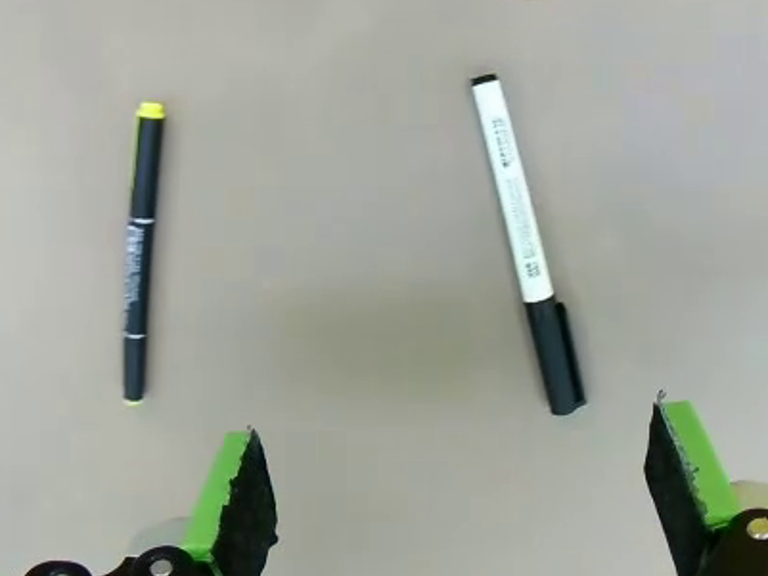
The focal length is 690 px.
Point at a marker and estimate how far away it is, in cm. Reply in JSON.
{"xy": [546, 312], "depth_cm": 26.2}
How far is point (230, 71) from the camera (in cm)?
26.5
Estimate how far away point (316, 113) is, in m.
0.265
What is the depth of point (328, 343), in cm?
28.2
